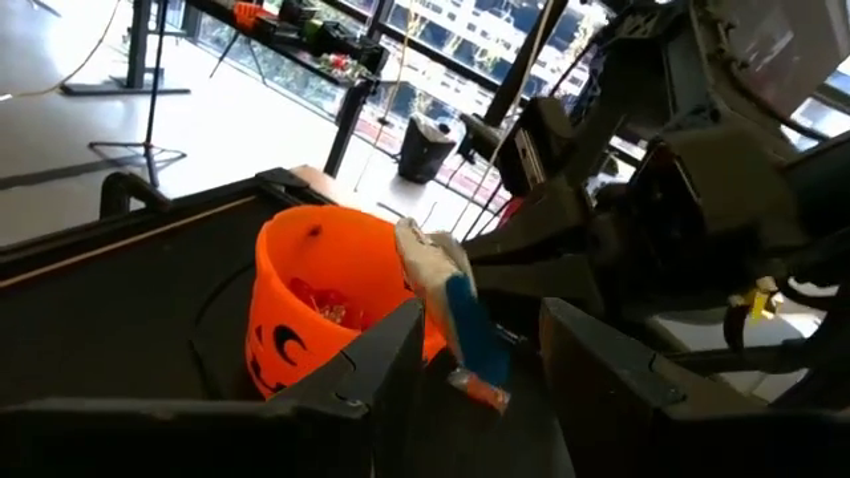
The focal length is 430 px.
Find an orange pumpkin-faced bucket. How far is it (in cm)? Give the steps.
Pixel: (326, 246)
Opposite edges: (248, 328), (388, 223)
Apparent span = sqrt((388 - 248)^2 + (328 - 223)^2) = 175 px
True span: about 16.1 cm
Distance = focal length * true span / apparent span = 430 * 16.1 / 175 = 39.6 cm
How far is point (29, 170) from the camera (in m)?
1.656
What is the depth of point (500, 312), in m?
0.196
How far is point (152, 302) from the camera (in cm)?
39.6
